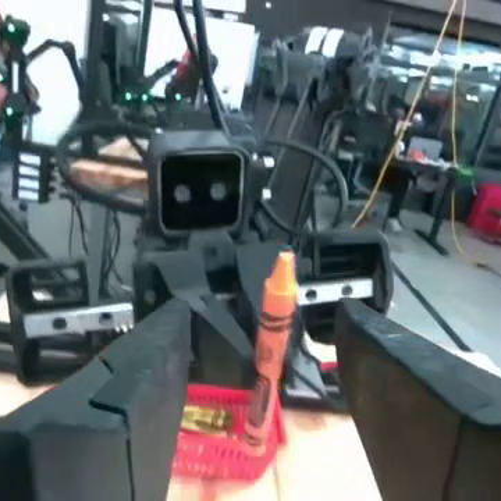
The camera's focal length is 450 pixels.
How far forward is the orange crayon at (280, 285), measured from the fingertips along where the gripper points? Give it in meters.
0.013
